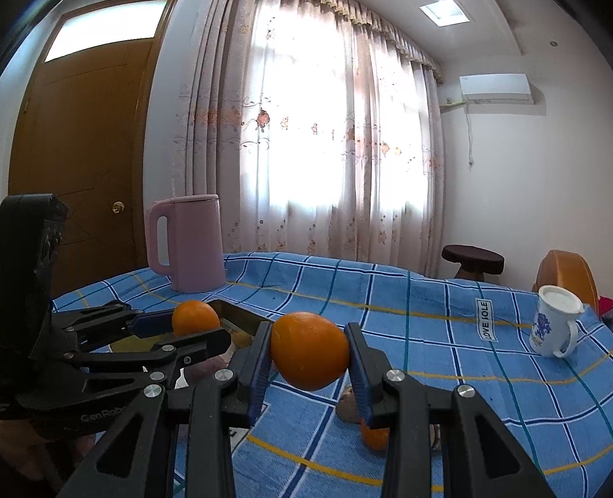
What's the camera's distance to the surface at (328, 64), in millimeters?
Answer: 1241 millimeters
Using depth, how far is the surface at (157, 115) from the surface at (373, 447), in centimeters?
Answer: 133.5 centimeters
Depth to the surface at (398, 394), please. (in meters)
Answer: 0.063 meters
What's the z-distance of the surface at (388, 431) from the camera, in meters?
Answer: 0.143 meters
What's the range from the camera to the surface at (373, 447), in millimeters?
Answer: 148 millimeters
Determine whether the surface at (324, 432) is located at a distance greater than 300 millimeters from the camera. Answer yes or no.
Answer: no
